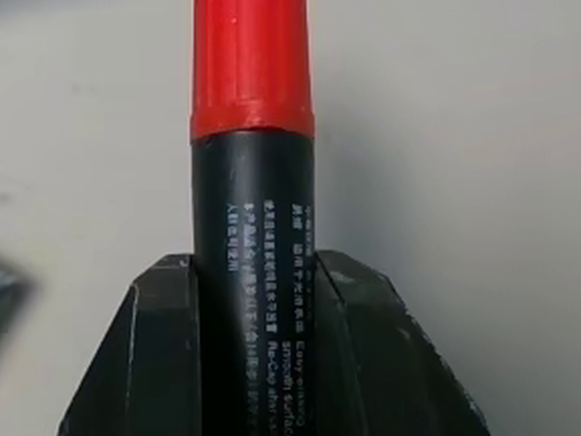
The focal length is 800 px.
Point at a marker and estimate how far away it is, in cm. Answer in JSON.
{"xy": [253, 114], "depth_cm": 11.3}
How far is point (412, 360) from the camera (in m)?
0.094
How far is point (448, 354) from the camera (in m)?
0.179
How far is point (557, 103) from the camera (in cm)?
18.7
